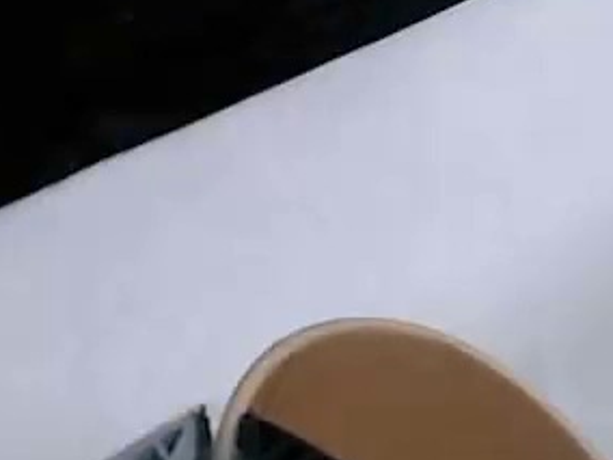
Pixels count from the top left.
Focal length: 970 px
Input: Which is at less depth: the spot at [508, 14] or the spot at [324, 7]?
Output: The spot at [508, 14]
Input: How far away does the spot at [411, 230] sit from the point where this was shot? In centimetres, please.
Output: 38.8 cm
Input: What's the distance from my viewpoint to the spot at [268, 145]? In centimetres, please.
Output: 42.6 cm
